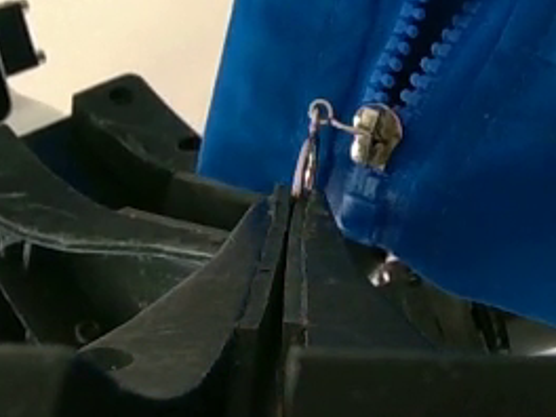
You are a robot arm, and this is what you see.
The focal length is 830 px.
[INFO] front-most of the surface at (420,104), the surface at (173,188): The surface at (420,104)
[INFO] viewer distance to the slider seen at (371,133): 16 centimeters
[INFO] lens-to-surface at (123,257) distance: 19 centimeters
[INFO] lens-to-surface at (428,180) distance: 16 centimeters
